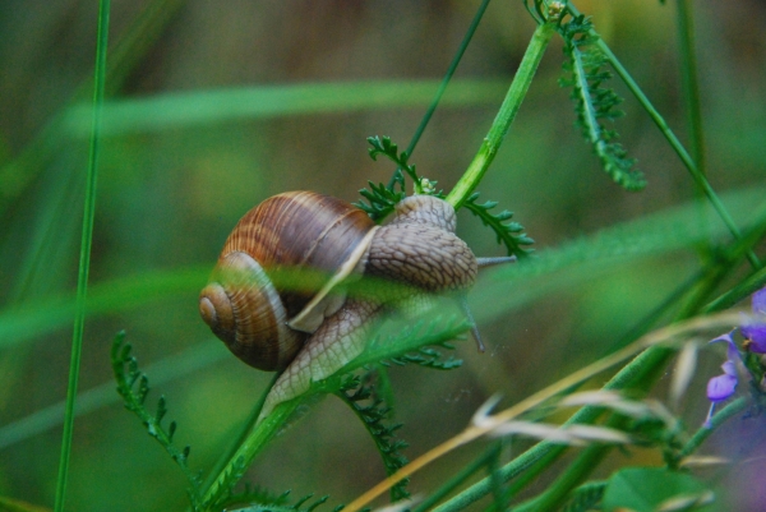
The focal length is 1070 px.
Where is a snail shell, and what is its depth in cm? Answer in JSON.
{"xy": [275, 252], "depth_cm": 21.1}
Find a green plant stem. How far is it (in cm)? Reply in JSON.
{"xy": [503, 115], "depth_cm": 19.2}
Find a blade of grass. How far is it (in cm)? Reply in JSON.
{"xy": [268, 102], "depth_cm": 22.3}
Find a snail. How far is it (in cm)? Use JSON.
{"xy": [340, 258], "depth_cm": 21.2}
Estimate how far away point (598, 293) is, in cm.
28.0
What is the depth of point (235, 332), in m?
0.210
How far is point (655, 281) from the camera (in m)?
0.284
